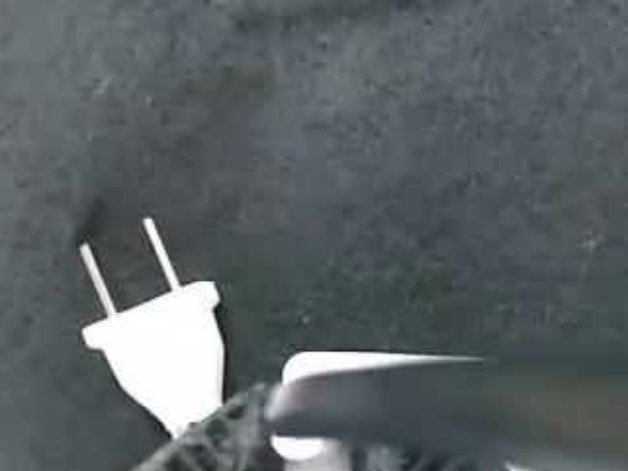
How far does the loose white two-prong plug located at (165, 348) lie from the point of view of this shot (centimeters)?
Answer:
It's roughly 16.8 cm from the lens.
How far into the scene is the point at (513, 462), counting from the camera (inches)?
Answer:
Estimated at 4.3 in.
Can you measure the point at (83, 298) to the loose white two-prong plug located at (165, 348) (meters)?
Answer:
roughly 0.020 m
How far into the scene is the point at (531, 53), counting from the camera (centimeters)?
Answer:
The camera is 17.0 cm from the point at (531, 53).
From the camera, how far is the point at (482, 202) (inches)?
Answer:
Maybe 6.5 in.
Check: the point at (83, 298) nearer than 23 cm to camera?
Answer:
Yes
